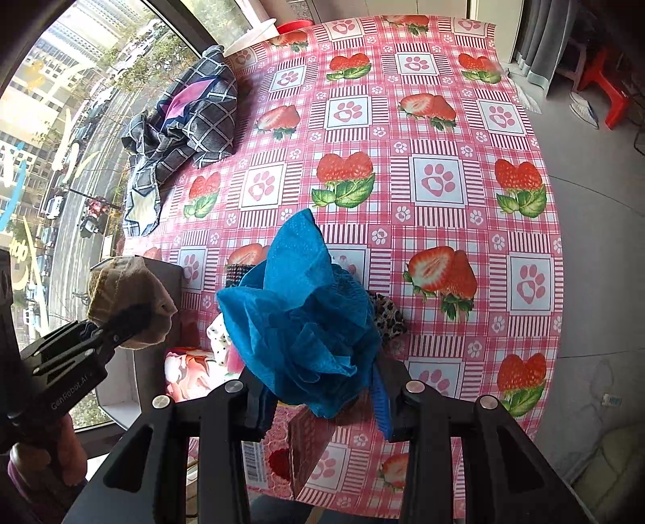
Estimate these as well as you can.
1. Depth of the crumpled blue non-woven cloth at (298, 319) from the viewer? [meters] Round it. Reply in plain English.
Looks like 0.08 m.
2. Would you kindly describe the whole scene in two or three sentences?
A table by a window is covered with a pink and white checked tablecloth printed with strawberries and paw prints. A bright blue cloth is in front of the black gripper, and a dark checked cloth lies near the window. At the left, a second black gripper is next to a tan cloth, and a street with vehicles can be seen outside.
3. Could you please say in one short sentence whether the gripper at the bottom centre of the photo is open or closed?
The gripper is open, with its jaws apart.
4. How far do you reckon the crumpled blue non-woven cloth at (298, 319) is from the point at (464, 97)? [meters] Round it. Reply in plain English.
~0.42 m
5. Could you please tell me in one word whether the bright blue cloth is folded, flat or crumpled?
Crumpled
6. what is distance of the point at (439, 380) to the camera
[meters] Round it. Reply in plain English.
I'd estimate 0.25 m.
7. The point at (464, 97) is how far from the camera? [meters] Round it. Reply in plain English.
Somewhere near 0.27 m.
